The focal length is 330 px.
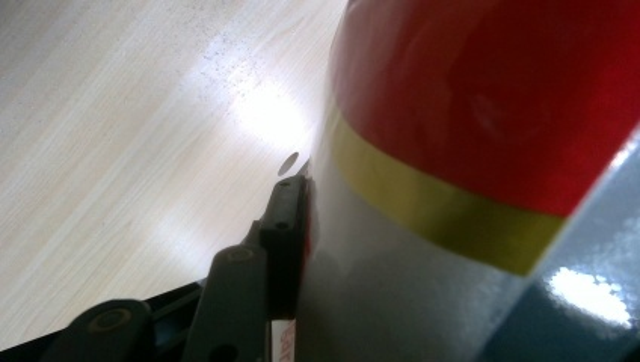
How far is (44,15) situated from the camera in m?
0.135

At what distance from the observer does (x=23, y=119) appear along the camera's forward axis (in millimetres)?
158

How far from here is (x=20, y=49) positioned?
0.448 feet

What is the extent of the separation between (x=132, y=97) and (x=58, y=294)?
209 millimetres

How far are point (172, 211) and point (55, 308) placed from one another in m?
0.130

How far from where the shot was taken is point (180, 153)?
280mm

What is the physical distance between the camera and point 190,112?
0.834 ft

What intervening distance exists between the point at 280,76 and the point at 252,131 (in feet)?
0.238

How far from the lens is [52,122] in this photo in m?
0.170

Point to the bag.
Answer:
(468,151)

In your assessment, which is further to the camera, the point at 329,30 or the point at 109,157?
the point at 329,30

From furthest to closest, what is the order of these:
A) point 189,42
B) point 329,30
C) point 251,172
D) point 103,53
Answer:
1. point 251,172
2. point 329,30
3. point 189,42
4. point 103,53

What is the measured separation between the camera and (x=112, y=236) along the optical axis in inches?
11.32

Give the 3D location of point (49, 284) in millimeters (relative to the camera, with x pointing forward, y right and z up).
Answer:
(264, -219, -84)

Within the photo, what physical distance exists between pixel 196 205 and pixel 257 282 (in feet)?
1.128

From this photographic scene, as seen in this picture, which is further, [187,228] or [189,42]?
[187,228]

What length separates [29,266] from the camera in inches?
9.13

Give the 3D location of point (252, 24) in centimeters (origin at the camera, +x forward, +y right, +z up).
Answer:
(23.8, -4.8, 11.4)
